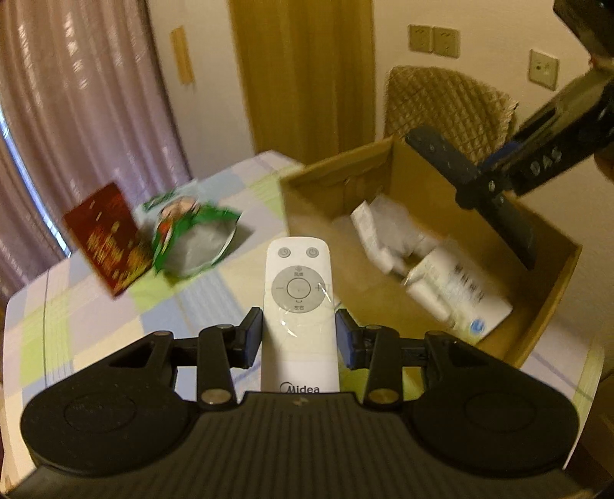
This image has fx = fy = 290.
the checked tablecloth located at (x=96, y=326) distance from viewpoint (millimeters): 341
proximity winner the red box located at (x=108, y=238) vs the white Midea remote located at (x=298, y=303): white Midea remote
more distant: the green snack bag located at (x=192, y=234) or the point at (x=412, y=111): point at (x=412, y=111)
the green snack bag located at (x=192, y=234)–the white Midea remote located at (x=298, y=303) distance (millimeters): 293
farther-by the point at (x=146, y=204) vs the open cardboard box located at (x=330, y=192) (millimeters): 149
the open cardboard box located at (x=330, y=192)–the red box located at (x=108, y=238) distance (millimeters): 326
